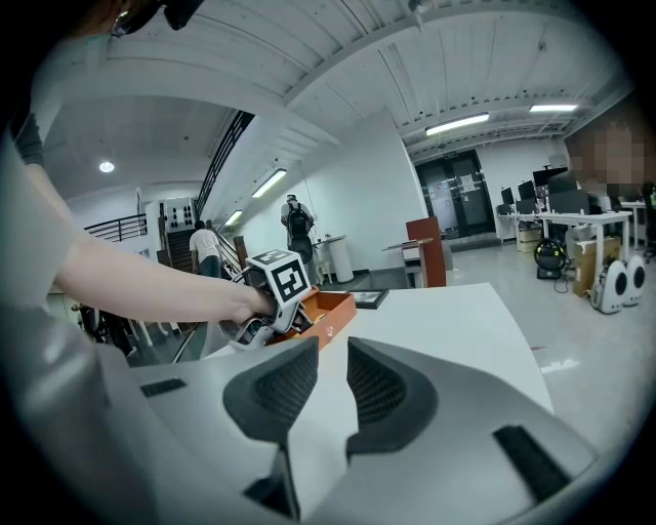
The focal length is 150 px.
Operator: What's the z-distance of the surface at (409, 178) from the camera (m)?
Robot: 2.08
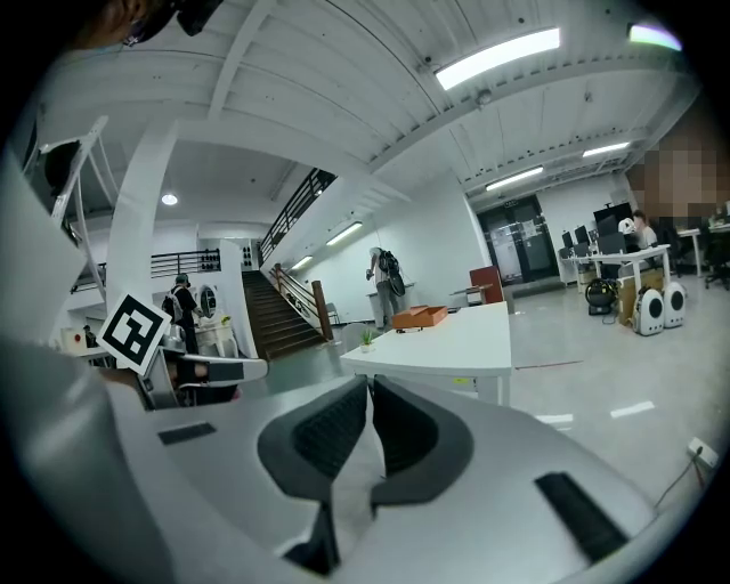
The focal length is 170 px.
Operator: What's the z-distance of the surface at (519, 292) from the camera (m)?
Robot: 4.10
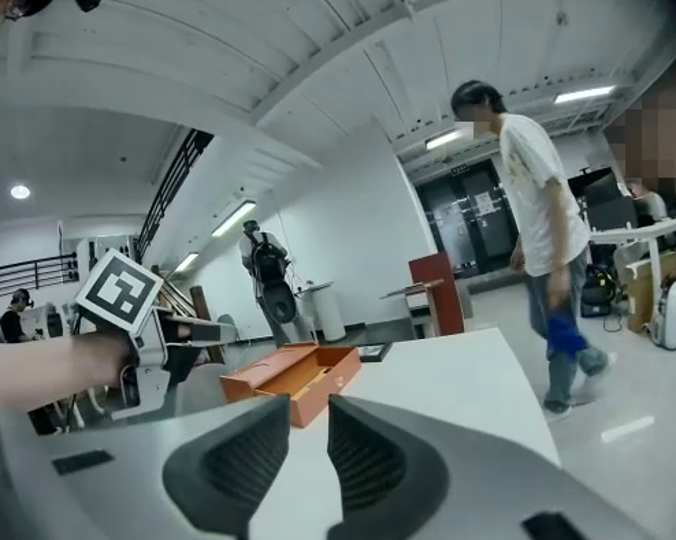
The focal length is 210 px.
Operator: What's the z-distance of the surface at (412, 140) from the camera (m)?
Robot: 3.09
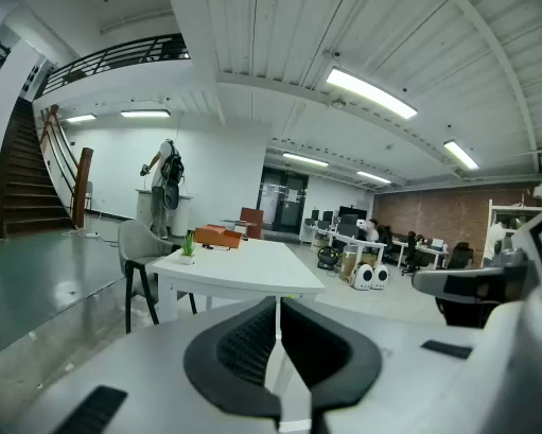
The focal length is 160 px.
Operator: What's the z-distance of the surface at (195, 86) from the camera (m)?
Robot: 1.97
